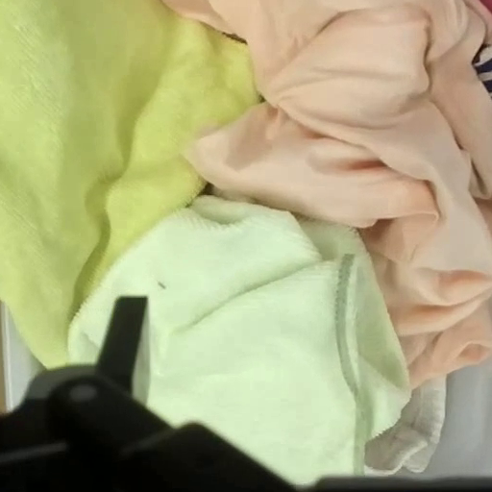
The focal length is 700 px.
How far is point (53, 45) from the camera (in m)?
0.29
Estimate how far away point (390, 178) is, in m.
0.31
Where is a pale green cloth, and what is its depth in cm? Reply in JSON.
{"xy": [274, 347], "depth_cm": 31.5}
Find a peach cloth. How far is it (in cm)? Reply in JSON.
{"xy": [368, 152], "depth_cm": 31.4}
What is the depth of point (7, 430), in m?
0.11
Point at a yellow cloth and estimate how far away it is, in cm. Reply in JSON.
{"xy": [43, 113], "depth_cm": 29.2}
